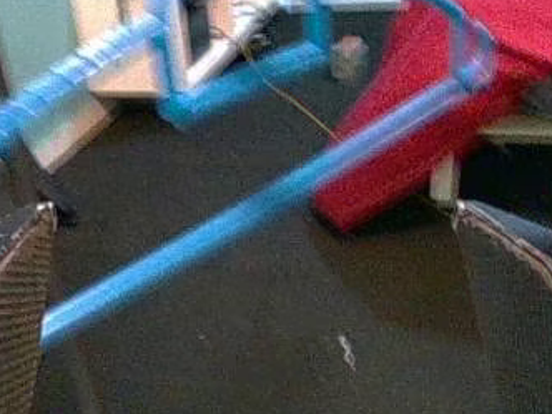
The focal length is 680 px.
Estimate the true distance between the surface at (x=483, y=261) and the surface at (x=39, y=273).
About 6.7 cm.

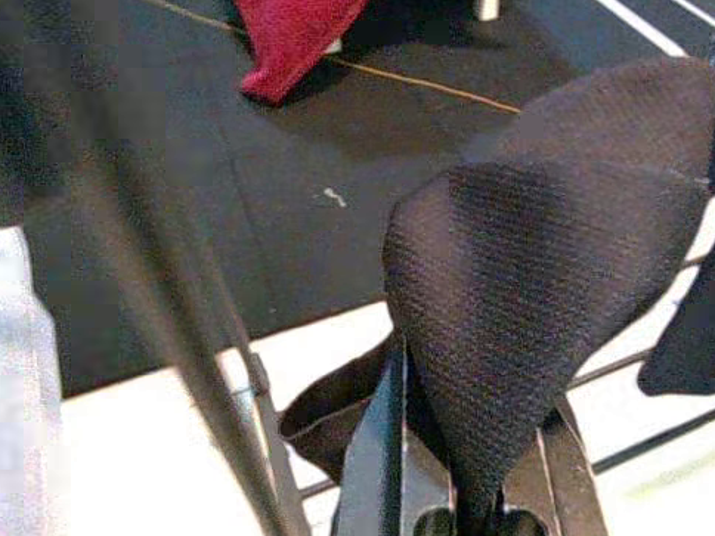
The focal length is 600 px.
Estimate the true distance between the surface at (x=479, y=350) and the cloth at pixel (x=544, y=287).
About 1.0 cm.

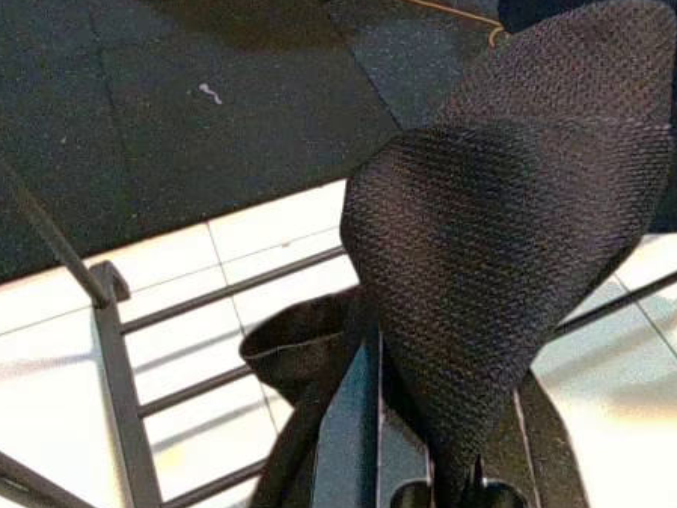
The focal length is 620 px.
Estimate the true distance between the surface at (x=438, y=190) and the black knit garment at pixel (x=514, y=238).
About 1.3 cm.

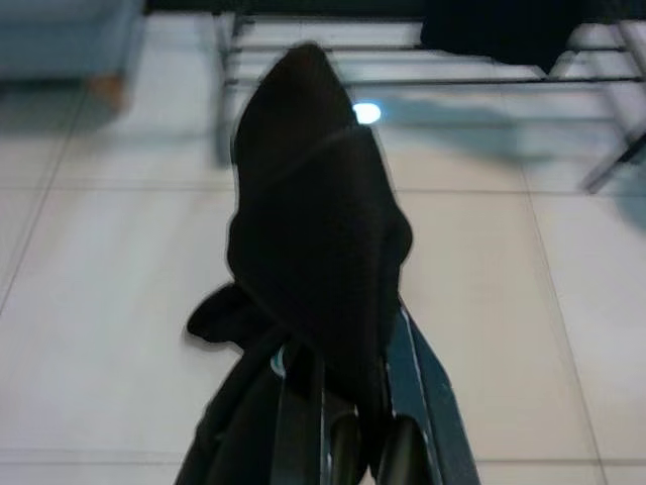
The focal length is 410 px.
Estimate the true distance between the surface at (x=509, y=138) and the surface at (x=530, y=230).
About 26.3 cm.

